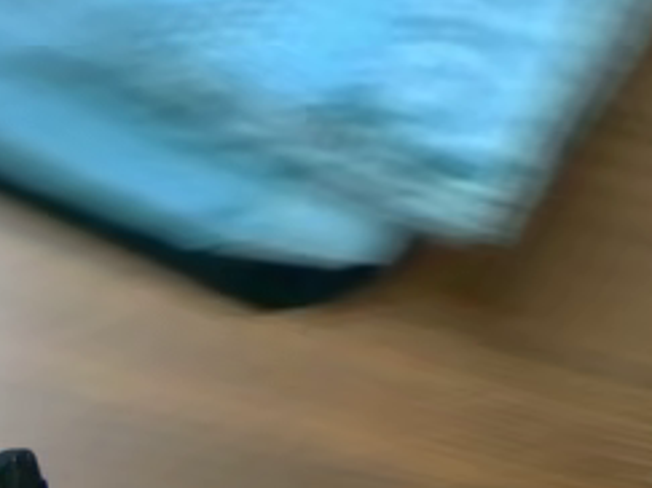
depth to the point at (205, 323) ... 28.6cm.
further back: the point at (637, 148) or the point at (22, 478) ... The point at (637, 148).
farther from camera (the point at (497, 189) vs the point at (382, 483)) ... The point at (382, 483).
point-to-point distance the point at (599, 307)–the point at (205, 323) ... 13.6cm.
